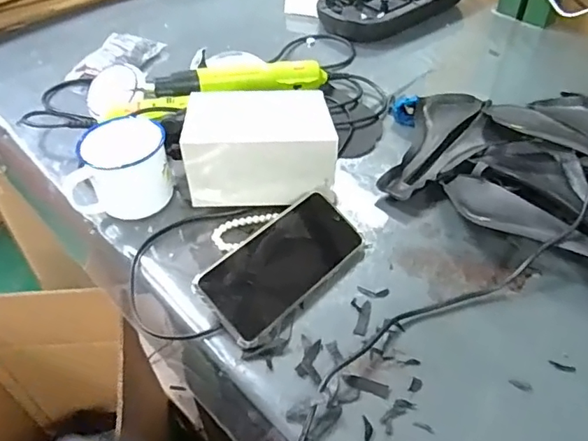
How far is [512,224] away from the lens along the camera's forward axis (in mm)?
514

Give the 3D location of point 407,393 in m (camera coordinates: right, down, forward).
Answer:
(0.094, 0.142, 0.428)

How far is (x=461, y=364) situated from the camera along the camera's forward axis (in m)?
0.446

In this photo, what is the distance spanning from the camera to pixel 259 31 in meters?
0.877

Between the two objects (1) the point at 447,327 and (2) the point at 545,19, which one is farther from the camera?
(2) the point at 545,19

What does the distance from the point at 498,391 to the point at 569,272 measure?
164mm

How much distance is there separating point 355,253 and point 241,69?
12.87 inches

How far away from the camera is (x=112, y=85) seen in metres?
0.682

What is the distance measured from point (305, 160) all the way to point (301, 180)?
25 millimetres

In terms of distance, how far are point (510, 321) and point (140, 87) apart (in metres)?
0.519

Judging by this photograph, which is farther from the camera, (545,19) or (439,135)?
(545,19)

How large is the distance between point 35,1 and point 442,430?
0.913 metres

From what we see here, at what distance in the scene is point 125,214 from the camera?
578mm

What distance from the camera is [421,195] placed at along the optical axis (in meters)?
0.599

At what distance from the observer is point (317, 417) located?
413 mm

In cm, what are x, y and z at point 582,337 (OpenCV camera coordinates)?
(26.5, 10.8, 47.4)

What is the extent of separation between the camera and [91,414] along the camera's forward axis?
1.161 metres

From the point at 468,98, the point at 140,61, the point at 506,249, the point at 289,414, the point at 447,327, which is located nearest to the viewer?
the point at 289,414

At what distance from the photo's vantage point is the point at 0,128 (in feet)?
2.355

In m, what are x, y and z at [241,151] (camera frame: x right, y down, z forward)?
(-0.054, -0.072, 0.541)

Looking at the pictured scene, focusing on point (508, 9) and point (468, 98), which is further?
point (508, 9)

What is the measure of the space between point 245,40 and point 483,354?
2.070ft

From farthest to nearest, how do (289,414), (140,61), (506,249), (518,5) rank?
1. (518,5)
2. (140,61)
3. (506,249)
4. (289,414)
